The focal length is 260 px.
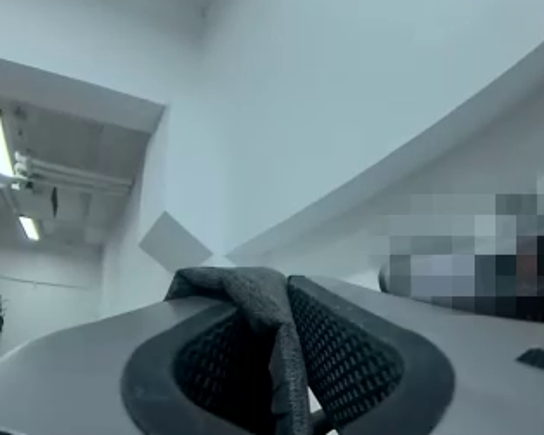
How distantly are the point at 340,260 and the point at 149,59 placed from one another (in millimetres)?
1246

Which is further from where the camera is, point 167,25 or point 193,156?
point 167,25

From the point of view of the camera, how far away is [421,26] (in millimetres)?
358

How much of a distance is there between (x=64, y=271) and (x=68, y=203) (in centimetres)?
223.8

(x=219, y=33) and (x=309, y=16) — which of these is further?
(x=219, y=33)

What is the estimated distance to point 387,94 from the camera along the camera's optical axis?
1.375 ft

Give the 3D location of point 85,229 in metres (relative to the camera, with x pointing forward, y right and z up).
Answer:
(4.751, -3.705, -0.392)

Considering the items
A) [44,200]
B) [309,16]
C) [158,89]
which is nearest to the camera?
[309,16]

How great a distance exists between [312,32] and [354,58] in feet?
0.69

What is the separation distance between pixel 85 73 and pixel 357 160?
1.13 m

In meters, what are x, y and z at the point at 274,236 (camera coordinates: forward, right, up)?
(0.741, 0.007, -0.053)

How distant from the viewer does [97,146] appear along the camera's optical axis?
271.7 cm

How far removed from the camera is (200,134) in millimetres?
996

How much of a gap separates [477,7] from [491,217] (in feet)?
1.24

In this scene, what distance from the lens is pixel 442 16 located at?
0.33 meters

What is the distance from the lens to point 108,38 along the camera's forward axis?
963mm

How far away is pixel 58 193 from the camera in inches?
136.09

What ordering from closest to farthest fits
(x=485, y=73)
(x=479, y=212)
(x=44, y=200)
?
1. (x=485, y=73)
2. (x=479, y=212)
3. (x=44, y=200)

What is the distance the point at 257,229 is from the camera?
0.70 m

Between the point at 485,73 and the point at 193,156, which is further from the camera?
the point at 193,156

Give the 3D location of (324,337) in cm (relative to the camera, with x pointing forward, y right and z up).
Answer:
(9.2, 1.8, -4.3)

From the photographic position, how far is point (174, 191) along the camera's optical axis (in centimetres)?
83.8

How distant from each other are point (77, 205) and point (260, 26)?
443.3 centimetres
